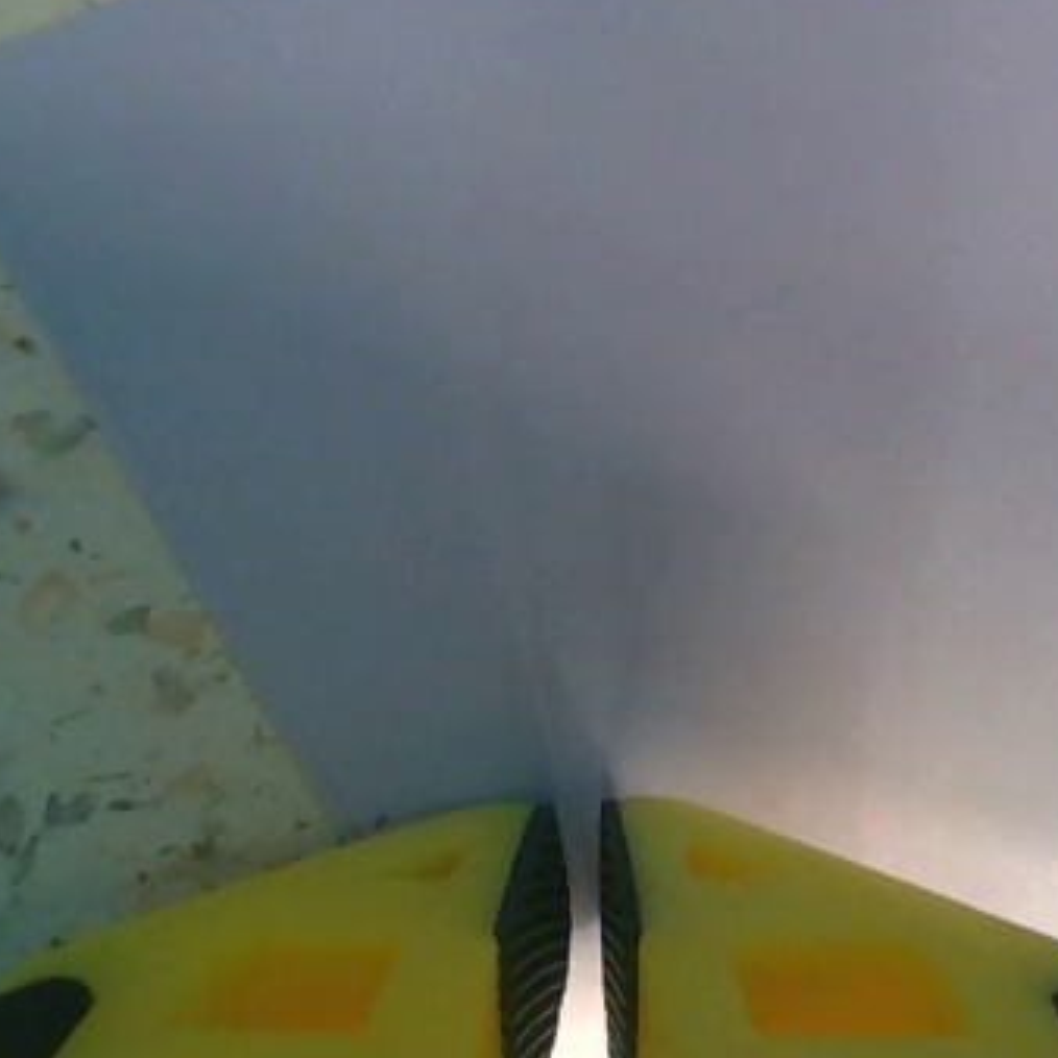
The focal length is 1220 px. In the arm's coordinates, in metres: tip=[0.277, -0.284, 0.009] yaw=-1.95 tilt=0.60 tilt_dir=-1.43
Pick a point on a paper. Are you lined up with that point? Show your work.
Paper: at (734, 298)
Going straight down, the gripper lands at: (567, 856)
Gap right in the image ≈ 0.013 m
Gap up in the image ≈ 0.042 m
Image right, in the arm's axes = (cos(yaw), sin(yaw)) = (cos(-1.95), sin(-1.95)) = (-0.370, -0.929)
Image up, in the arm's axes = (-sin(yaw), cos(yaw)) = (0.929, -0.370)
Move = gap right × image right + gap up × image up = 0.013 × (-0.370, -0.929) + 0.042 × (0.929, -0.370) = (0.034, -0.028) m
Goal = tip + move = (0.277, -0.284) + (0.034, -0.028) = (0.311, -0.312) m
Length of the move = √(0.034² + (-0.028)²) = 0.044 m
Lined up (within 0.02 m)? 0.044 ≥ 0.02, so no
